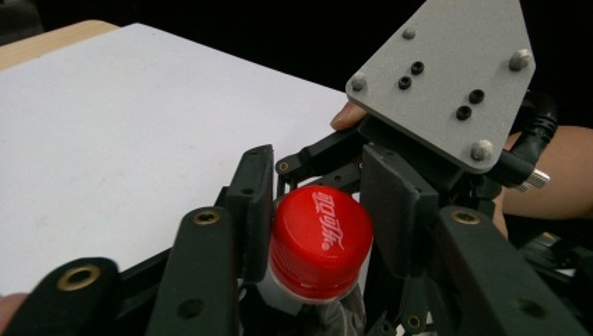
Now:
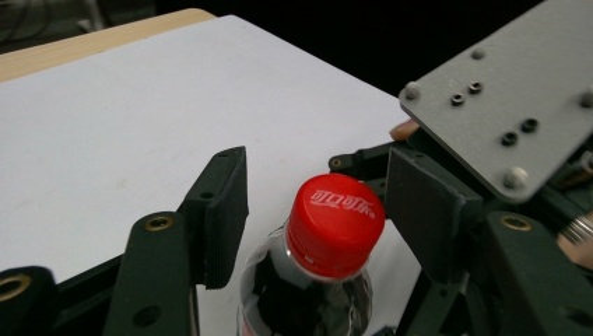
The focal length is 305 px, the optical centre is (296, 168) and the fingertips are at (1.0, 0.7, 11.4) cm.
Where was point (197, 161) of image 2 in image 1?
[131, 180]
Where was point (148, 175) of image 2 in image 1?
[75, 206]
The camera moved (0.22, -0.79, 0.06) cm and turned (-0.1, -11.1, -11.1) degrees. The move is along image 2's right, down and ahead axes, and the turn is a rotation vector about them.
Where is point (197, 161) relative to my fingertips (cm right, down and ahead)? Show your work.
In image 1: (131, 180)
Lens distortion: small
With the camera's turn undone = (131, 180) rotated by (0.1, 11.1, 11.1) degrees = (201, 154)
Parallax in y = 154 - 161 = -7 px, too small to triangulate
Depth by eye ≈ 32.9 cm
Right of the camera = (x - centre x) * depth / focal length = (197 - 296) * 32.9 / 305 = -10.7 cm
Down from the camera = (y - centre y) * depth / focal length = (161 - 168) * 32.9 / 305 = -0.8 cm
From the fingertips = (right, down, depth) - fingertips = (-10.7, -0.8, 32.9) - (1.0, 0.7, 11.4) = (-11.7, -1.5, 21.5) cm
Would the fingertips close on that exact spot? no
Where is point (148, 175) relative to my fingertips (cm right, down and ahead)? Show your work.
In image 1: (75, 206)
Lens distortion: small
With the camera's turn undone = (75, 206) rotated by (0.1, 11.1, 11.1) degrees = (152, 168)
Parallax in y = 168 - 175 = -7 px, too small to triangulate
Depth by eye ≈ 30.5 cm
Right of the camera = (x - centre x) * depth / focal length = (148 - 296) * 30.5 / 305 = -14.8 cm
Down from the camera = (y - centre y) * depth / focal length = (175 - 168) * 30.5 / 305 = 0.7 cm
From the fingertips = (right, down, depth) - fingertips = (-14.8, 0.7, 30.5) - (1.0, 0.7, 11.4) = (-15.8, 0.0, 19.1) cm
Would the fingertips close on that exact spot? no
